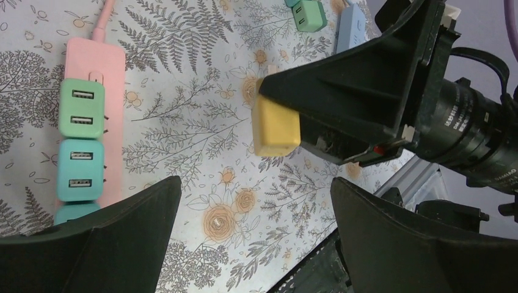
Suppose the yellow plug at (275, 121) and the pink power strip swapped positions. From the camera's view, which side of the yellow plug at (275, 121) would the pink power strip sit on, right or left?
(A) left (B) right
(B)

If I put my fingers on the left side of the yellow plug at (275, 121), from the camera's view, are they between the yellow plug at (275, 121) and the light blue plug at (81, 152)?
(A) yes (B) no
(A)

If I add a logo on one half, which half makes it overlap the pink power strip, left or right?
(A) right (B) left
(B)

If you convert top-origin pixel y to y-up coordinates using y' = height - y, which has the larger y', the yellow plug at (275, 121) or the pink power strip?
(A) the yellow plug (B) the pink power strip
(B)

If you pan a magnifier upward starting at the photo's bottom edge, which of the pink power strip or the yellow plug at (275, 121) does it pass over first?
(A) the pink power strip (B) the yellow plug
(B)

